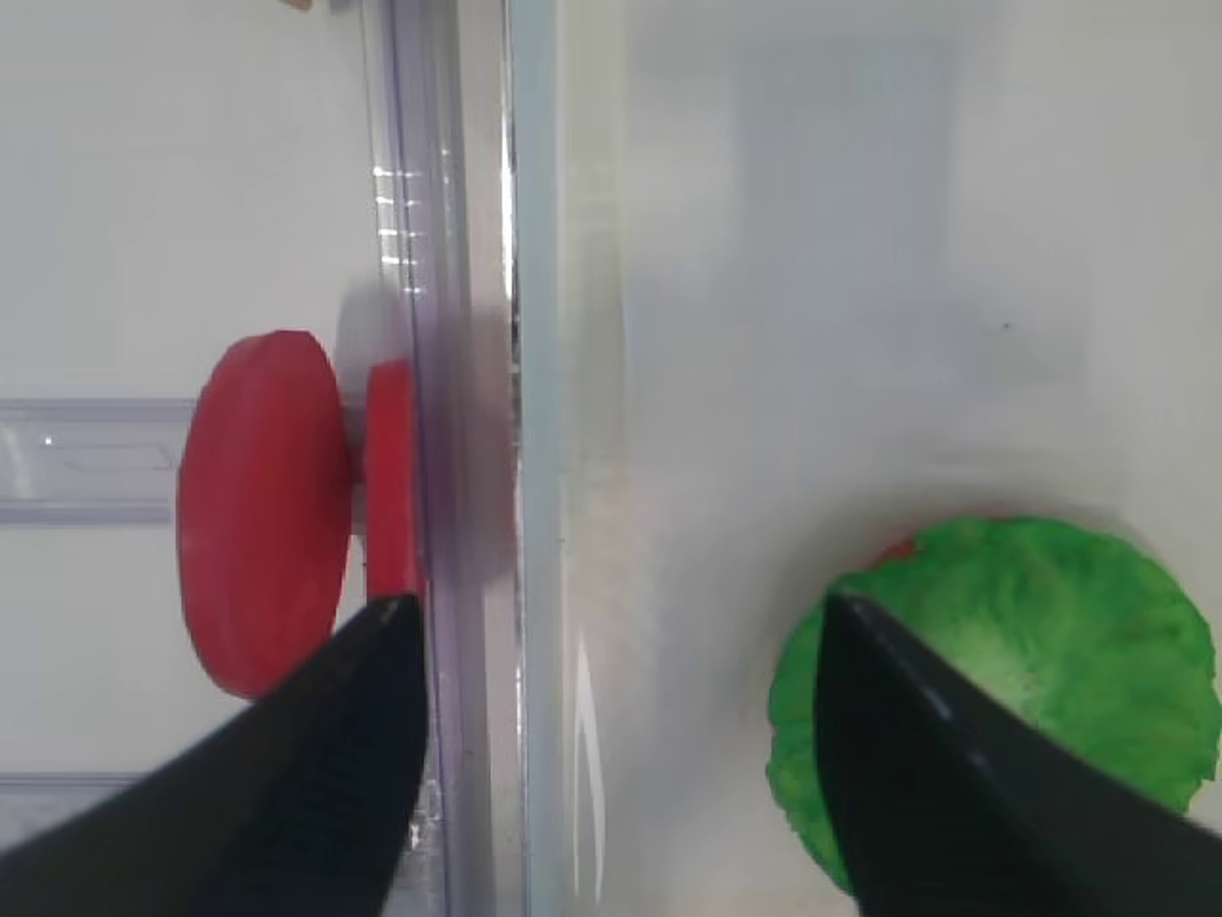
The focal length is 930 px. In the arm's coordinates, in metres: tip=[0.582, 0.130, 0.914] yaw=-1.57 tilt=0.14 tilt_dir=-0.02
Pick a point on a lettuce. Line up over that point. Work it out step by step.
Lettuce: at (1012, 667)
Where the gripper would land: (611, 411)
Error right in the picture ≈ 0.103 m
Error up in the picture ≈ -0.064 m
Picture right, in the arm's axes = (cos(yaw), sin(yaw)) = (cos(-1.57), sin(-1.57)) = (0.001, -1.000)
Picture up, in the arm's axes = (-sin(yaw), cos(yaw)) = (1.000, 0.001)
Move = error right × picture right + error up × picture up = 0.103 × (0.001, -1.000) + (-0.064) × (1.000, 0.001) = (-0.064, -0.103) m
Goal = tip + move = (0.582, 0.130) + (-0.064, -0.103) = (0.518, 0.027) m
Length of the move = √((-0.064)² + (-0.103)²) = 0.121 m
Lined up already (within 0.02 m)? 0.121 ≥ 0.02, so no
